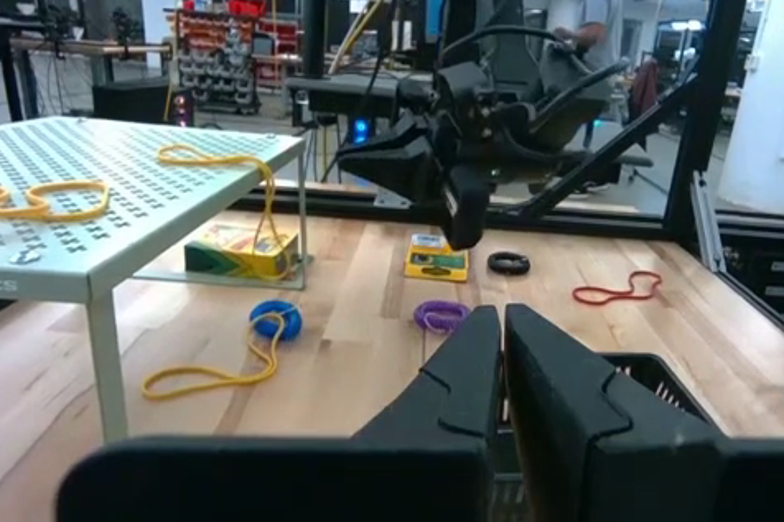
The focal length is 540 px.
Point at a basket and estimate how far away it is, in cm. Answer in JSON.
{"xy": [644, 366], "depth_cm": 37.0}
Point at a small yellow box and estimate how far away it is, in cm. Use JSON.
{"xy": [437, 264], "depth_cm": 62.6}
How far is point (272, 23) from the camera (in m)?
3.964
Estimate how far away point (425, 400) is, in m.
0.066
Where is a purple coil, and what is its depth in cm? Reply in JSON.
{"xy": [440, 315], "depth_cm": 50.7}
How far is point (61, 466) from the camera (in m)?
0.302
